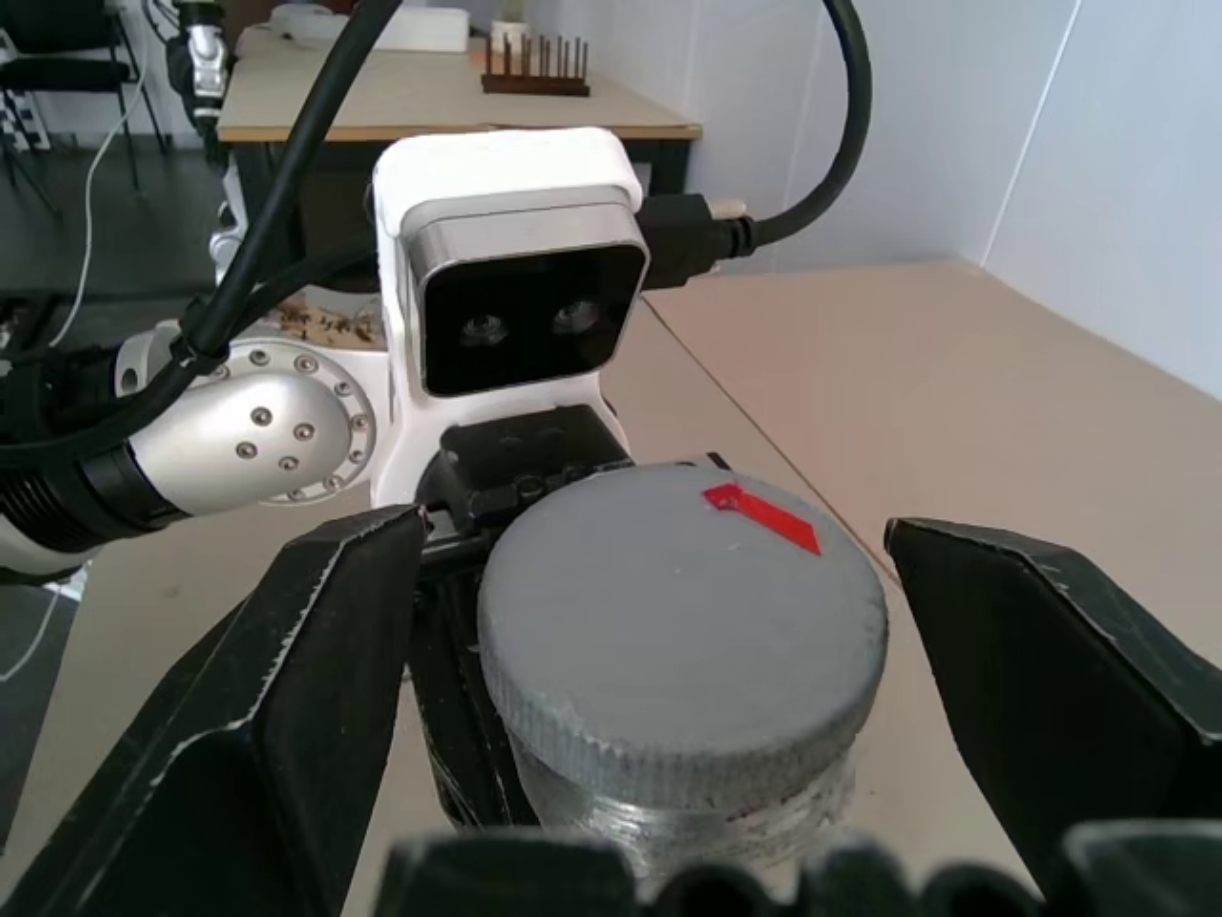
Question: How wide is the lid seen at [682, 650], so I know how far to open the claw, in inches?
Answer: 1.9 inches

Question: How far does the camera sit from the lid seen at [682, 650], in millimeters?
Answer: 84 millimeters

